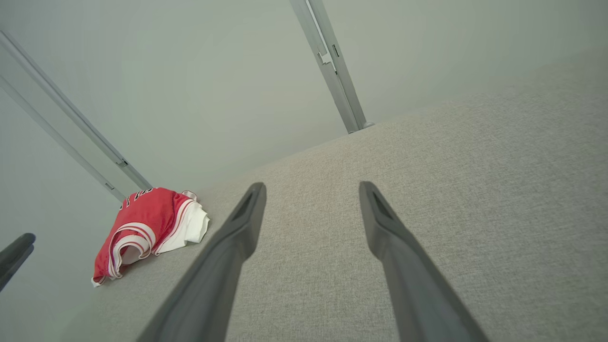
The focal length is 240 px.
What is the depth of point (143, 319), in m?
0.32
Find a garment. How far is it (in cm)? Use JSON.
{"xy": [161, 221], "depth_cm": 46.0}
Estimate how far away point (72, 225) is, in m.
0.84
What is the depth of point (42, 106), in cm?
84.9
